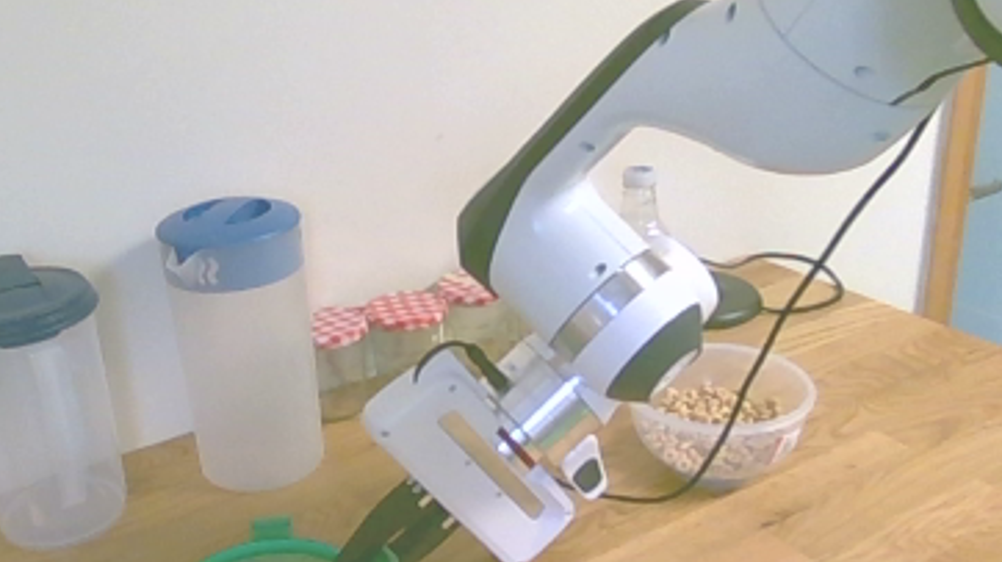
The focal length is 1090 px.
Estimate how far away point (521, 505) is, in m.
0.826
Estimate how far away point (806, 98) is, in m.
0.512
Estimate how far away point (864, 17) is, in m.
0.479
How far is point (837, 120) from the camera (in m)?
0.513
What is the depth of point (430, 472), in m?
0.776
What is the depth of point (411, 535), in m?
0.802
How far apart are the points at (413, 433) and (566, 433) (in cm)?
11.1
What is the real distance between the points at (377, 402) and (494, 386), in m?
0.087
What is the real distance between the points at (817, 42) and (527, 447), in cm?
37.8
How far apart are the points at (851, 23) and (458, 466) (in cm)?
41.5
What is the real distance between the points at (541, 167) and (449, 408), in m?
0.185
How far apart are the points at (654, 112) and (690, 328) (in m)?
0.162
